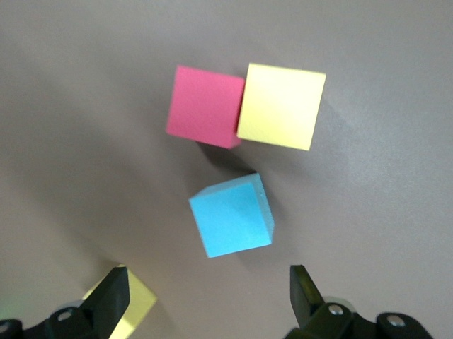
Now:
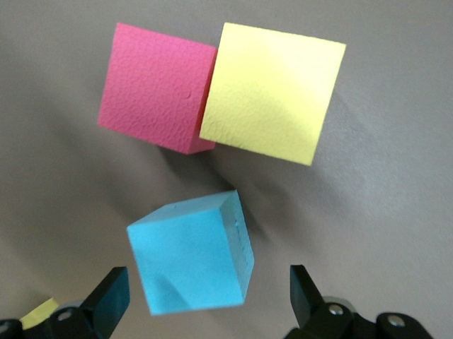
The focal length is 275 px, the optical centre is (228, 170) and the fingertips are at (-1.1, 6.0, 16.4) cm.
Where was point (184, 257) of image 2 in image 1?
[230, 217]
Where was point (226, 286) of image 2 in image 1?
[259, 234]
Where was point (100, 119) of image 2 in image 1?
[167, 128]
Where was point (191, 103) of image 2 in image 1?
[230, 115]
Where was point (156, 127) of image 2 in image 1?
[206, 132]
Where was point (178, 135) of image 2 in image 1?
[221, 136]
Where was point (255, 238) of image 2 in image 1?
[273, 206]
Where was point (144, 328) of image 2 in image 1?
[198, 274]
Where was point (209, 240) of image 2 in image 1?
[246, 203]
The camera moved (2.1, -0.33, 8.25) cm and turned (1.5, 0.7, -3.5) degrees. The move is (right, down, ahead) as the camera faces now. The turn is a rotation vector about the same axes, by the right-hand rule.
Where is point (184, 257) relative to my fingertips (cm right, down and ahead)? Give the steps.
Match in image 1: (230, 217)
Lens distortion: small
Without the rotation = (230, 217) rotated by (-1.5, -0.7, 3.5) degrees = (224, 224)
Parallax in x = 224 - 184 = 40 px
Pixels from centre = 224 - 228 = -4 px
Depth = (focal length * move right - pixels from centre * move ahead) / parallax = (275 * 2.1 - (-4) * 8.25) / 40 = (577.5 - (-33)) / 40 = 610.5 / 40 = 15.3 cm
Right of the camera = (x - centre x) * depth / focal length = (184 - 228) * 15.3 / 275 = -2.4 cm
Down from the camera = (y - centre y) * depth / focal length = (257 - 170) * 15.3 / 275 = 4.8 cm
Offset = (right, down, depth) - fingertips = (-2.4, 4.8, 15.3) - (-1.1, 6.0, 16.4) = (-1.3, -1.2, -1.1) cm
Is that point where the fingertips would close? maybe
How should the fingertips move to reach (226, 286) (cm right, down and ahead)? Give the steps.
Match in image 1: (259, 234)
Lens distortion: small
Without the rotation = (259, 234) rotated by (-1.5, -0.7, 3.5) degrees = (252, 243)
Parallax in y = 243 - 286 = -43 px
Pixels from centre = 243 - 170 = 73 px
Depth = (focal length * move down - pixels from centre * move ahead) / parallax = (275 * (-0.33) - 73 * 8.25) / (-43) = (-90.75 - 602.25) / (-43) = -693 / (-43) = 16.1 cm
Right of the camera = (x - centre x) * depth / focal length = (226 - 228) * 16.1 / 275 = -0.1 cm
Down from the camera = (y - centre y) * depth / focal length = (286 - 170) * 16.1 / 275 = 6.8 cm
Offset = (right, down, depth) - fingertips = (-0.1, 6.8, 16.1) - (-1.1, 6.0, 16.4) = (1.0, 0.8, -0.3) cm
Is that point where the fingertips would close? yes
